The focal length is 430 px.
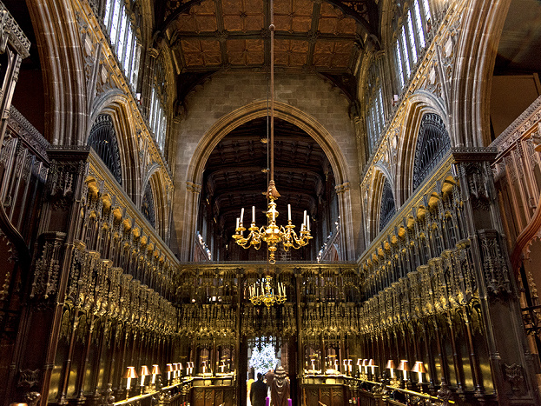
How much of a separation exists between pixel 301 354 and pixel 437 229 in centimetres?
936

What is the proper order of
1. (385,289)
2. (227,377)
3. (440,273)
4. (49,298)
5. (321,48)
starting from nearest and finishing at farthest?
(49,298), (440,273), (385,289), (227,377), (321,48)

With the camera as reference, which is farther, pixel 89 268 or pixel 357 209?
pixel 357 209

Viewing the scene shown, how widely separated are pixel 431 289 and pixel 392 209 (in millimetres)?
5874

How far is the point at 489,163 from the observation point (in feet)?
30.4

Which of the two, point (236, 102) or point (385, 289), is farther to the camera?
point (236, 102)

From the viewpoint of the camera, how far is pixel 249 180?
33600 mm

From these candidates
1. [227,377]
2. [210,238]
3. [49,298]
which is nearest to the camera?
[49,298]

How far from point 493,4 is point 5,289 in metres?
11.4

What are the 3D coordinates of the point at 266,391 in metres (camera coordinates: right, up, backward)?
(-0.09, -3.85, -8.78)

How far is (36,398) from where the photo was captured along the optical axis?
23.9ft

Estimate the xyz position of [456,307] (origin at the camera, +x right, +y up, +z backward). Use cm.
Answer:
(407, -228, -931)

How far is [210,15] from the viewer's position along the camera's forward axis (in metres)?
19.1

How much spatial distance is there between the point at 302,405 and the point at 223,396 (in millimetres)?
3154

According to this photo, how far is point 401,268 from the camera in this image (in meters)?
13.3

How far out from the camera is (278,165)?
3051 cm

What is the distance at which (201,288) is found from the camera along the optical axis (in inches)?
742

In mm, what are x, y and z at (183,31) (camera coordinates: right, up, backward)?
(-3972, 7836, -19737)

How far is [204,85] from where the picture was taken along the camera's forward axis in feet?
74.4

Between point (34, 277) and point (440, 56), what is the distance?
34.9 feet

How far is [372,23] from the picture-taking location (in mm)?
17625

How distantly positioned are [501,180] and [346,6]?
11.4 m

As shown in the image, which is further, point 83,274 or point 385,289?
point 385,289
